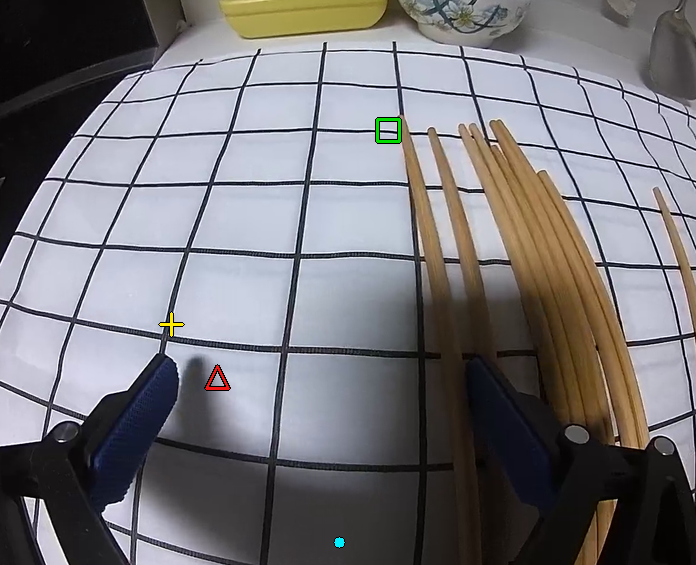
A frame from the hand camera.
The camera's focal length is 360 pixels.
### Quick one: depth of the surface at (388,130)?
Somewhere near 17.4cm.

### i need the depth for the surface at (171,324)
Estimated at 12.4cm.

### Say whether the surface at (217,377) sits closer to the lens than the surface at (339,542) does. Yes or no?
No

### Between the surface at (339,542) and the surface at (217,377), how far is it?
Somewhere around 6.9cm.

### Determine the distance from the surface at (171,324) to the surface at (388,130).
approx 13.8cm

